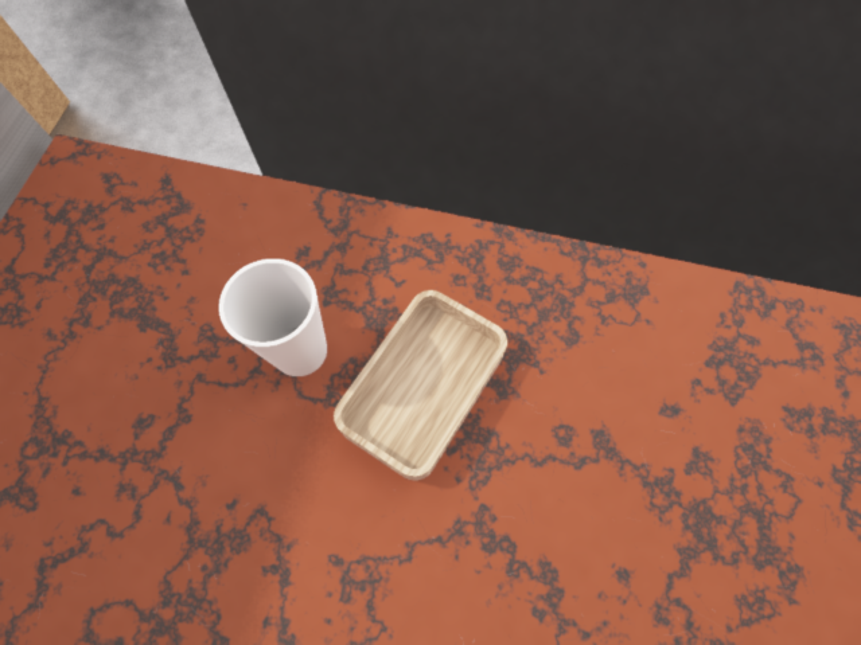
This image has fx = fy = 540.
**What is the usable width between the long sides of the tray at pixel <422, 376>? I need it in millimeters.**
approx. 86 mm

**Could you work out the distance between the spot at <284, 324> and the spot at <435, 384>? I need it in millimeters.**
approx. 153 mm

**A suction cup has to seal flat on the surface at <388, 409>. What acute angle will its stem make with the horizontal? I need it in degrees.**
approx. 90 deg

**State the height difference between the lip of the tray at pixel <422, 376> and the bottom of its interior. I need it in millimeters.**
approx. 25 mm

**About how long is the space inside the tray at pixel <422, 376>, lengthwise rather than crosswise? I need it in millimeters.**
approx. 145 mm

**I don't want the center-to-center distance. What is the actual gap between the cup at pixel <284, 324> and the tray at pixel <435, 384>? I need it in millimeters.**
approx. 41 mm

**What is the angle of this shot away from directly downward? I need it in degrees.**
approx. 23 deg

